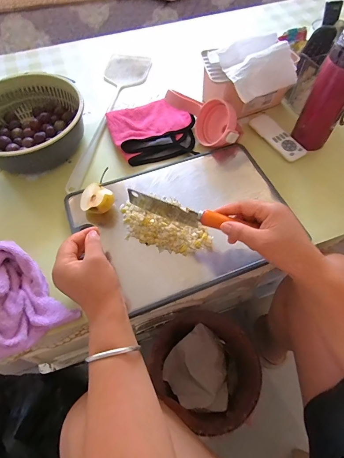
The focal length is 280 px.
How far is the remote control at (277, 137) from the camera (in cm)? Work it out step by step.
Edges: (254, 117), (299, 158)
True span across the view ≈ 12.3 cm
Span in the image = √((299 - 254)² + (158 - 117)²) = 61 px
Depth = focal length × true span / span in the image = 280 × 12.3 / 61 = 56.5 cm
